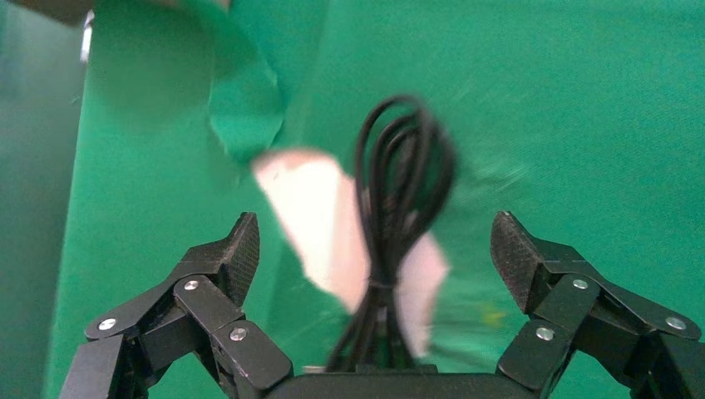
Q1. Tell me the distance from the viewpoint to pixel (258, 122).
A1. 0.260 metres

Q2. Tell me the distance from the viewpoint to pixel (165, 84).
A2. 0.295 metres

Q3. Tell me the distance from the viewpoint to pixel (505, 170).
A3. 0.203 metres

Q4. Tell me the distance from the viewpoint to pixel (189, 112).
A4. 0.287 metres

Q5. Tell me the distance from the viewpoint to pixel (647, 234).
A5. 0.181 metres

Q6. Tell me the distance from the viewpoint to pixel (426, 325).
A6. 0.226 metres

